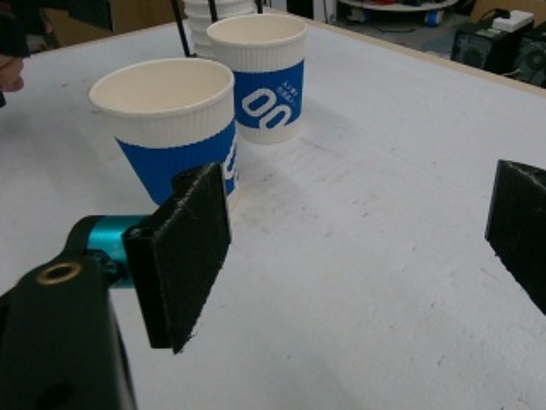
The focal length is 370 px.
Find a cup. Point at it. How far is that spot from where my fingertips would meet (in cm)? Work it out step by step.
Where the fingertips would meet: at (358, 226), depth ≈ 11.2 cm
Cup: at (162, 99), depth ≈ 24.0 cm
Ahead = object depth − fingertip depth = 24.0 − 11.2 = 12.8 cm
Right of the fingertips ≈ -11.7 cm
Down from the fingertips ≈ -7.4 cm
Total distance = √(ahead² + right² + down²) = √(12.8² + (-11.7)² + (-7.4)²) = 18.9 cm
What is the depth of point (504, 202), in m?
0.10
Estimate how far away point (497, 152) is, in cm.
32.0
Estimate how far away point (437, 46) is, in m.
2.42
